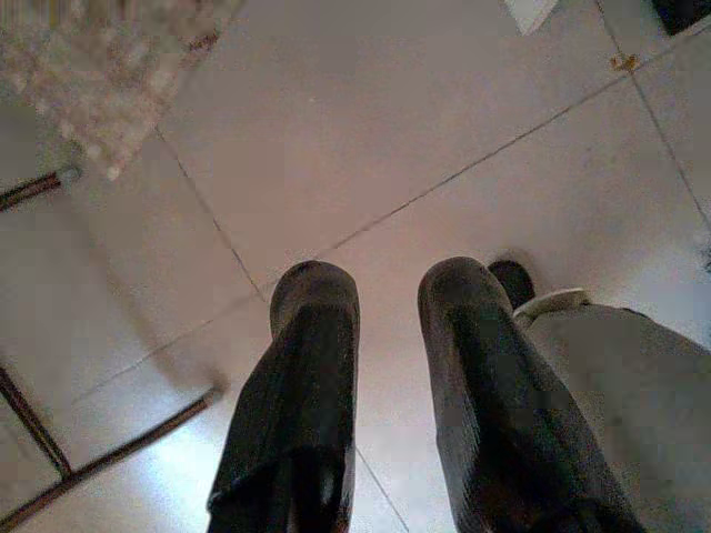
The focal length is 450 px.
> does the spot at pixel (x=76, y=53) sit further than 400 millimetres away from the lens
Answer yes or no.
yes
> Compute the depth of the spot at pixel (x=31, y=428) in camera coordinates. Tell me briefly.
About 639 millimetres.
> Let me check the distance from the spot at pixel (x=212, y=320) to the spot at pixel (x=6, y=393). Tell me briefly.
~295 millimetres
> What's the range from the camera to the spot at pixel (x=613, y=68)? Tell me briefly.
About 552 millimetres.
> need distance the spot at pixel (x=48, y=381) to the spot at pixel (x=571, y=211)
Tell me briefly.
Just about 909 millimetres.
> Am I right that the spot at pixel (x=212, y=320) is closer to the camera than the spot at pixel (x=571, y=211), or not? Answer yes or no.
no
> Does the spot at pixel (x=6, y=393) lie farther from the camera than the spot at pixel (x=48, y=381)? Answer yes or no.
no
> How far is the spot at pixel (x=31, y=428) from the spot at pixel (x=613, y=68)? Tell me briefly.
About 917 millimetres, straight-line.
